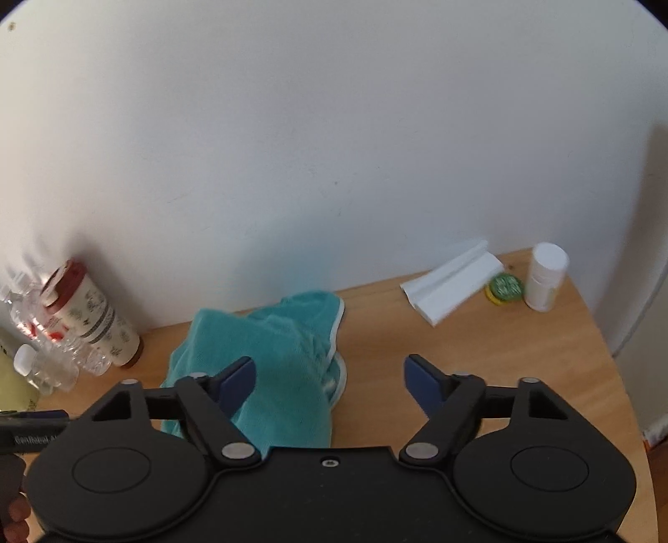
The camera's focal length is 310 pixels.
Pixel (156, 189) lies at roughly 0.286 metres from the camera.
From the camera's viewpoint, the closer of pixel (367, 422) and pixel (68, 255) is pixel (367, 422).
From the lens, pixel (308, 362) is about 0.248 metres away.
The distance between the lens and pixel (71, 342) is 0.366 metres.
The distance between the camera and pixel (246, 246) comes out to 0.346 metres.
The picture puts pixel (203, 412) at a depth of 0.071 metres.
